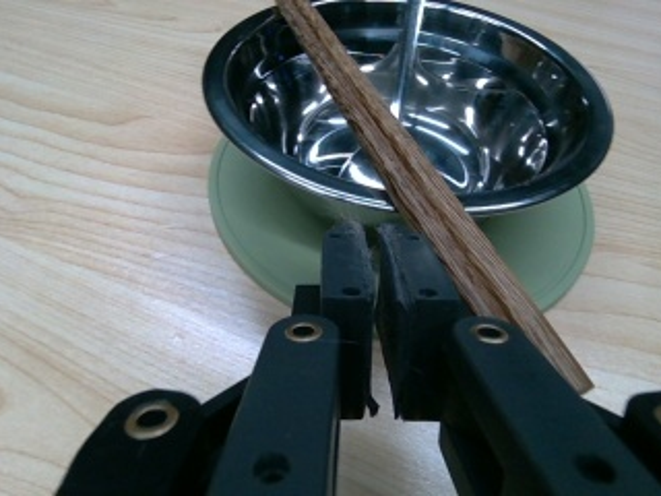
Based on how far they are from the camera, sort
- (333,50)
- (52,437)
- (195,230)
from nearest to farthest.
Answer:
1. (52,437)
2. (333,50)
3. (195,230)

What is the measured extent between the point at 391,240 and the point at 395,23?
14.1cm

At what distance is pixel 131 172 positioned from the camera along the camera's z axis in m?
0.191

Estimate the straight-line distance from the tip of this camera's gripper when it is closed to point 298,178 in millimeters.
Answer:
33

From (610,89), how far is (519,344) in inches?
9.96

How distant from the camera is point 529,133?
0.171 m

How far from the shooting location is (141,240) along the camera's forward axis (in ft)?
0.550

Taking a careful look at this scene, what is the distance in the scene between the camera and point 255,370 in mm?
64

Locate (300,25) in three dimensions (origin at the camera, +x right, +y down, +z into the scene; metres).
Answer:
(-0.011, -0.083, 0.168)

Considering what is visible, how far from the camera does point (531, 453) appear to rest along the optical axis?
49 mm

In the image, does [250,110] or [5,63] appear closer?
[250,110]

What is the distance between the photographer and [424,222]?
0.099 meters

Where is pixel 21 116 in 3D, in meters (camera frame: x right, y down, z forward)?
(-0.147, -0.062, 0.212)

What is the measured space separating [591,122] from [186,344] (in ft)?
0.482

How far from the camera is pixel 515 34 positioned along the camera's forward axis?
183mm

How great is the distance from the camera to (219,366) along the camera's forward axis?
5.42 inches

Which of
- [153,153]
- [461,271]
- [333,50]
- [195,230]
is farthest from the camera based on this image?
[153,153]

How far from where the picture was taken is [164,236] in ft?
0.556

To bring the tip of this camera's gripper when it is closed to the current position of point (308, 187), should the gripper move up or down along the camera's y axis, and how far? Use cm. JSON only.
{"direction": "up", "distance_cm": 2.4}

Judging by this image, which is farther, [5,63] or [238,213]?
[5,63]

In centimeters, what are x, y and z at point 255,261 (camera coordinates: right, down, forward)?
(-2.7, 0.5, 15.9)

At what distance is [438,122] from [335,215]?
8.9 centimetres

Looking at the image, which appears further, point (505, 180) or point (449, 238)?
point (505, 180)

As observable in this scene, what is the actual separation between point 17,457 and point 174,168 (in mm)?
119

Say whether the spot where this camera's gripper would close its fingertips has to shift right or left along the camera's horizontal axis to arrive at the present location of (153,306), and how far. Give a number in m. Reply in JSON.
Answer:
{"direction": "left", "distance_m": 0.069}

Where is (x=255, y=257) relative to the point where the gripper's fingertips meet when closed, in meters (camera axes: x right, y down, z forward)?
(-0.036, -0.005, 0.048)

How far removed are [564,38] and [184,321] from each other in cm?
30.1
